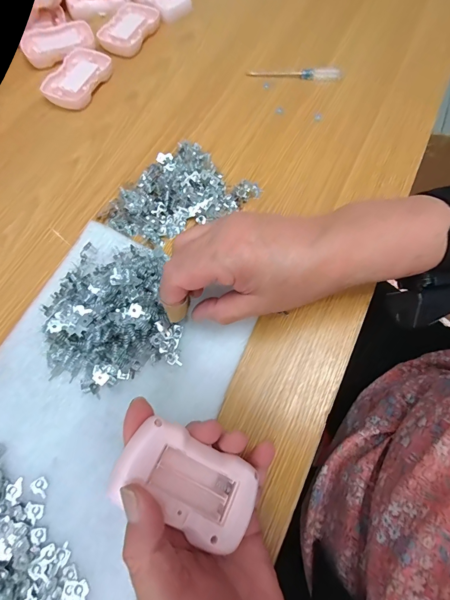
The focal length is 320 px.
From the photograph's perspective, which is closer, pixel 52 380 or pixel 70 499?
pixel 70 499

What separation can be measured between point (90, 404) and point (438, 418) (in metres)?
0.28

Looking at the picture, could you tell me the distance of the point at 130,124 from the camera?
378 mm

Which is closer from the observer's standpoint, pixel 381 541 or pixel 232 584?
pixel 232 584

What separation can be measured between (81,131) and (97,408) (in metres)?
0.31

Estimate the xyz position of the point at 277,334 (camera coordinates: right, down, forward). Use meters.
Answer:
(0.046, 0.030, 0.282)

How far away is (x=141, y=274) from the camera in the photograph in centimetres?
27.5

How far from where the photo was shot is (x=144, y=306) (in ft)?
0.83

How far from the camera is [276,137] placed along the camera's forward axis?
38.0 cm

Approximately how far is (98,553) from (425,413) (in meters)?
0.28

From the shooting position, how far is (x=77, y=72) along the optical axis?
0.39 meters

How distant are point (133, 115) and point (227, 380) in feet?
1.07

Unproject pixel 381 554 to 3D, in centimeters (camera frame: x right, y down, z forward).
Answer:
(11.5, 18.6, 23.5)

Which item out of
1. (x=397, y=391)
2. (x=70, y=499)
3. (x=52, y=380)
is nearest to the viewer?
(x=70, y=499)

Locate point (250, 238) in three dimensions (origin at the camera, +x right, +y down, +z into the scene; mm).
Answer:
(16, -40, 206)

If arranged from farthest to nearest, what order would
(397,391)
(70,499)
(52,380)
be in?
(397,391), (52,380), (70,499)

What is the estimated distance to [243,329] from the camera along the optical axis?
0.28 metres

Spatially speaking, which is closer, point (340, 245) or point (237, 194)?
point (340, 245)

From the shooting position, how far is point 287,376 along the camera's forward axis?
0.889 ft

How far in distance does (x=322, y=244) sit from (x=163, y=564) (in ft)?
0.65

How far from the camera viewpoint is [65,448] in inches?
9.51

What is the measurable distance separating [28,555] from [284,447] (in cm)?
18.9

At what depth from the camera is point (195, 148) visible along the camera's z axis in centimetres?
35.0
